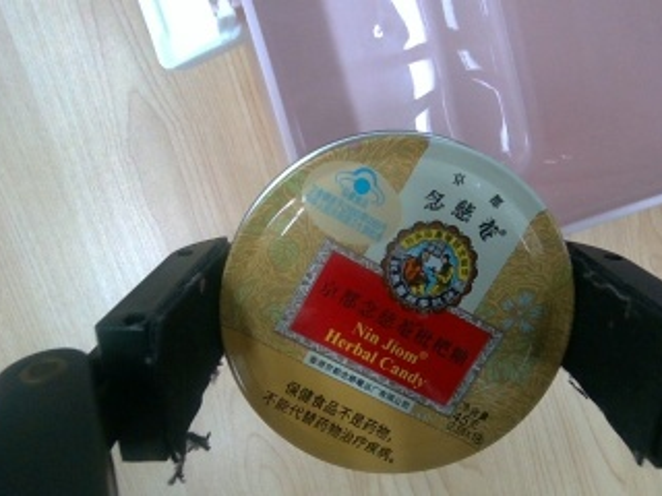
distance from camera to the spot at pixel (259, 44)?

0.118 m

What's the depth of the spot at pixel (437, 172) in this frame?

0.077 m

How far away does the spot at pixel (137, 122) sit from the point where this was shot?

0.240 m

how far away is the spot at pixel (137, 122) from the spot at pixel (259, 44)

0.148 m

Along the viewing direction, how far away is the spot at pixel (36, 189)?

0.239 m

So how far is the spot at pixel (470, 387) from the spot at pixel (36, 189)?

0.244 m

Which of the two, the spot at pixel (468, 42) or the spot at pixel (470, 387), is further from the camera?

The spot at pixel (468, 42)

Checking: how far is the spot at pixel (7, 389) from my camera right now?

0.060 m

